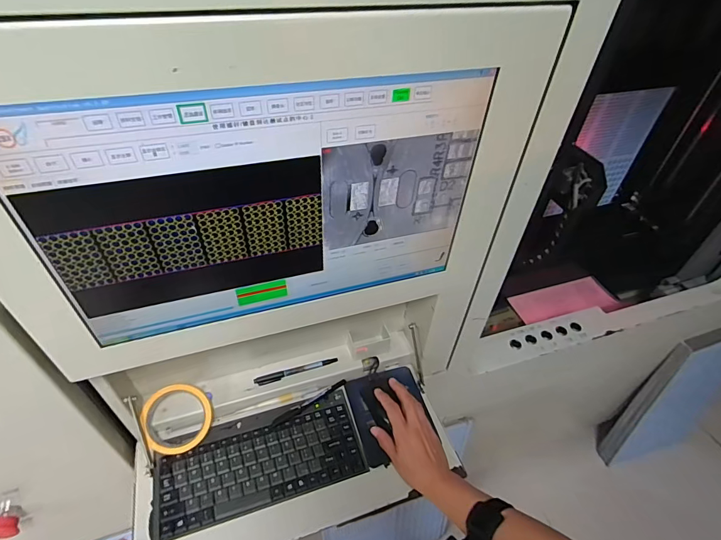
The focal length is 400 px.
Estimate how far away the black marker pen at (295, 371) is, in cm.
66.9
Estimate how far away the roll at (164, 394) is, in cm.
60.2
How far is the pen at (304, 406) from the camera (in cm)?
66.2
